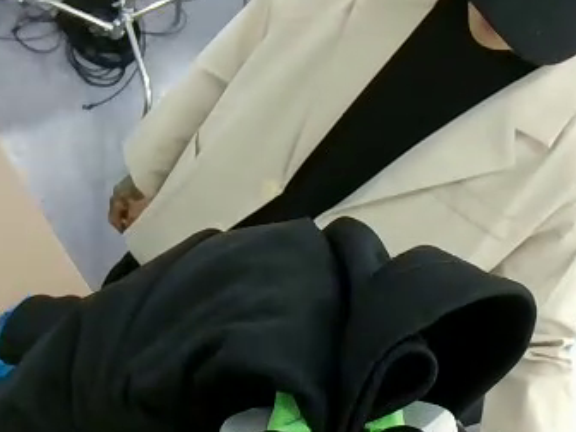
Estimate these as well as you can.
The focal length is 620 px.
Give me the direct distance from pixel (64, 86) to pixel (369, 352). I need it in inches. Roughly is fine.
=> 84 inches
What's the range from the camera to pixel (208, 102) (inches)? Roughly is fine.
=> 32 inches
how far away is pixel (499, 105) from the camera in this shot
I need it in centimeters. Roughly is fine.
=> 58 centimeters
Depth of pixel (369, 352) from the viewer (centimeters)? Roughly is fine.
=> 12 centimeters
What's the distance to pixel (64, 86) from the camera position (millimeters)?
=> 2047 millimeters
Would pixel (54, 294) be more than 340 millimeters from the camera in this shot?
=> Yes
